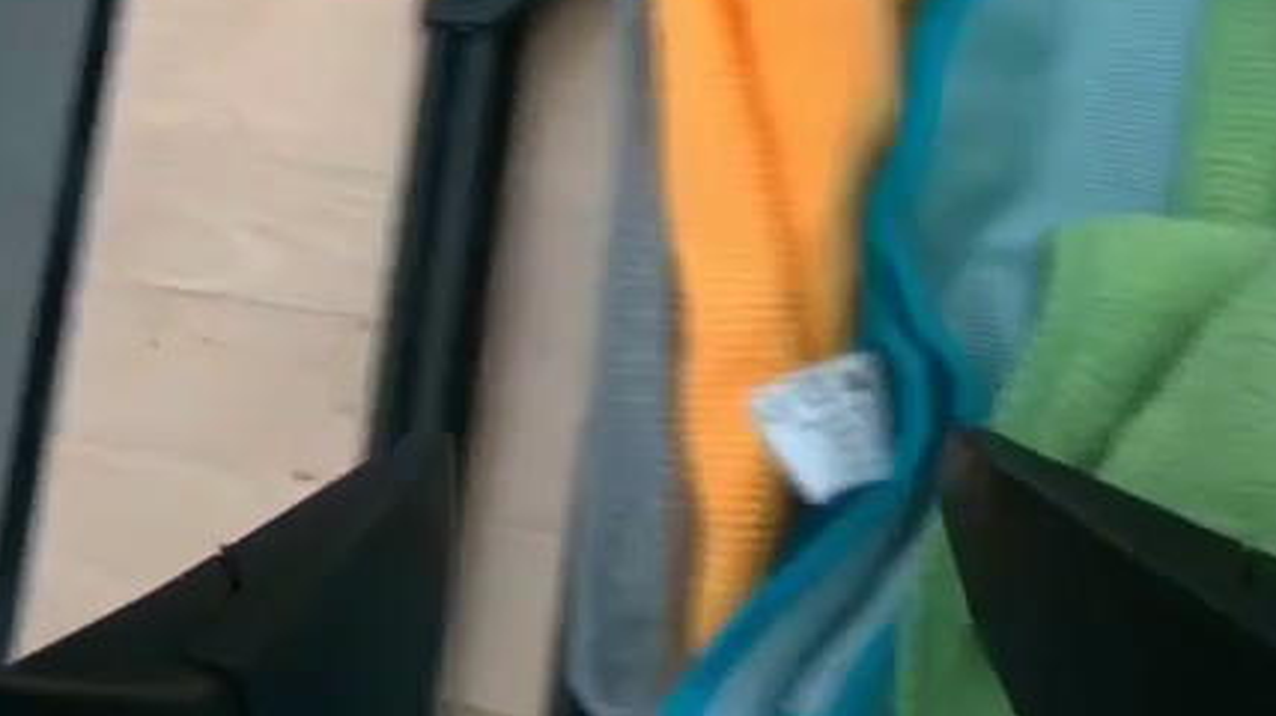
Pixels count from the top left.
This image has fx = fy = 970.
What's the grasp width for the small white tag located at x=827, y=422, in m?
About 0.021m.

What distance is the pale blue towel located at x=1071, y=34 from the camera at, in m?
About 0.169m.

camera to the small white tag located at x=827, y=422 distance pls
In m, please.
About 0.143m.

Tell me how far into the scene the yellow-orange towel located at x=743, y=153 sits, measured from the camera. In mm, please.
About 149mm.

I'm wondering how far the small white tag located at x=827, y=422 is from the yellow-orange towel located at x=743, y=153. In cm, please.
About 4.3cm.

